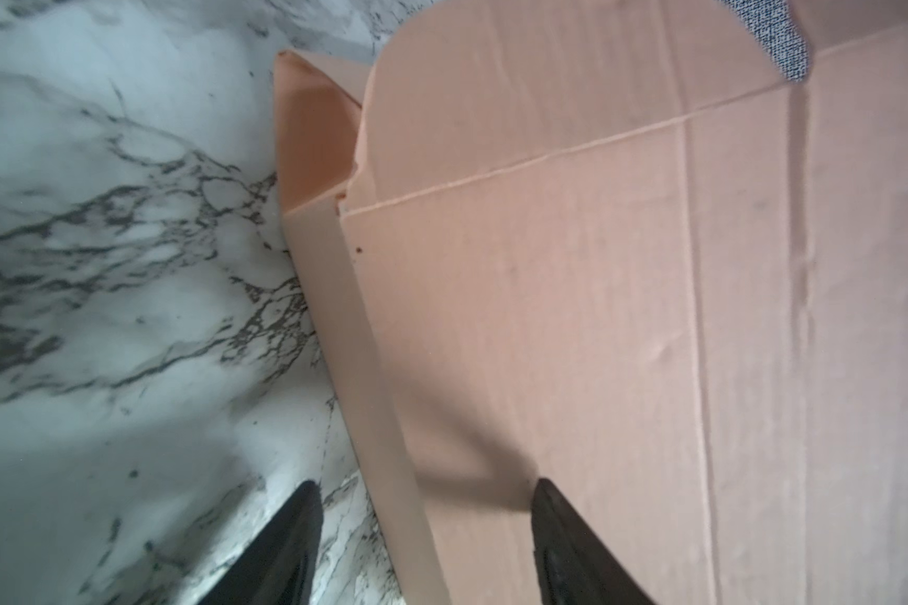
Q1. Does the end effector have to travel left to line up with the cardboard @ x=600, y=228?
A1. No

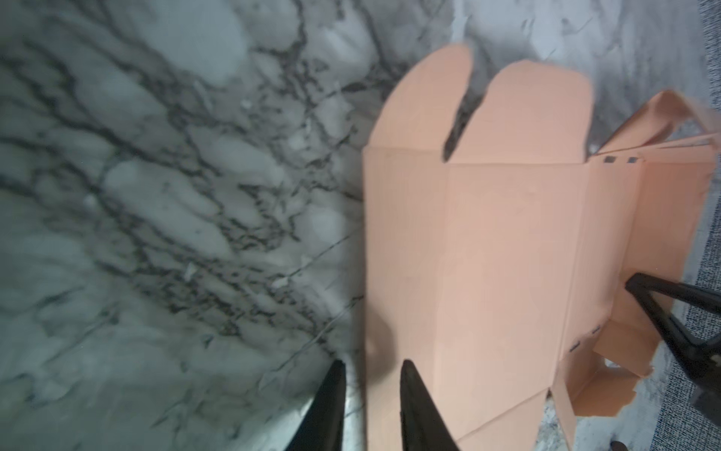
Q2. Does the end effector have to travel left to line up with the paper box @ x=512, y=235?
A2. No

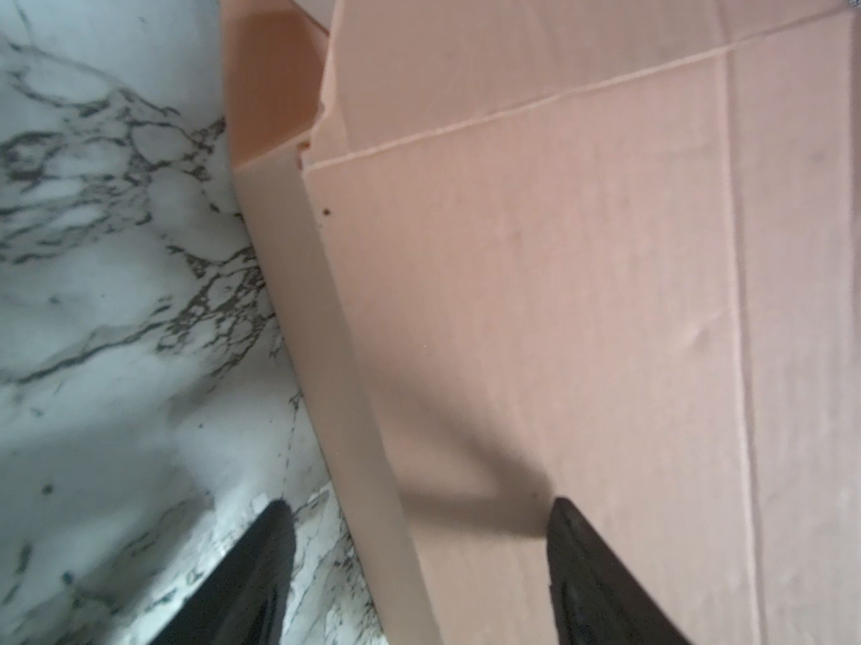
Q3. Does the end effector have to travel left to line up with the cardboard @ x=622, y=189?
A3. No

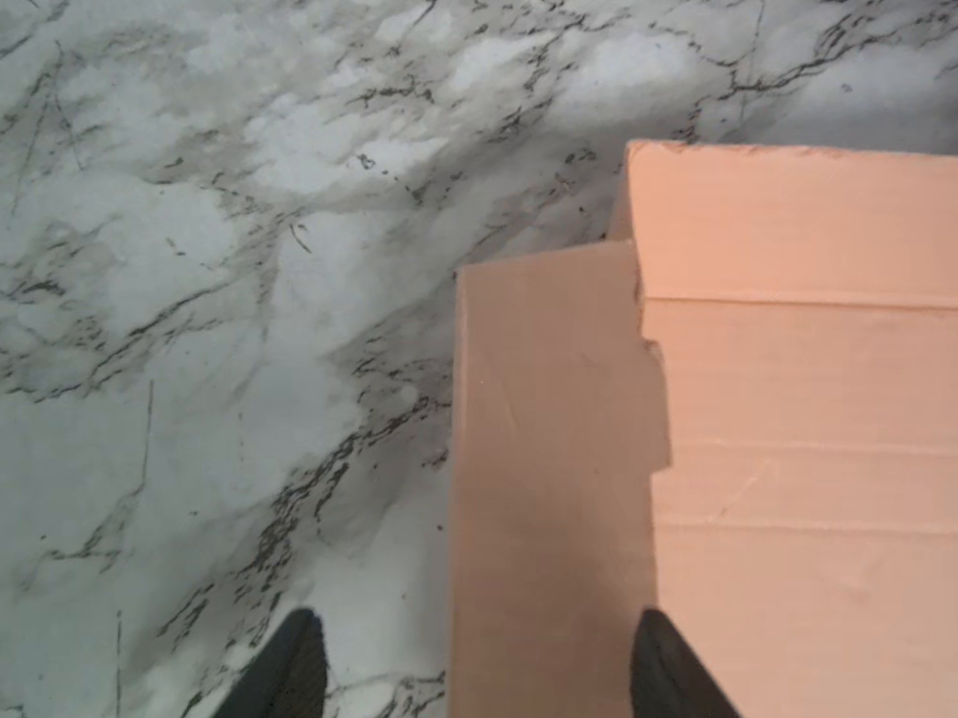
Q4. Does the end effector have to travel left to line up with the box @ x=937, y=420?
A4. No

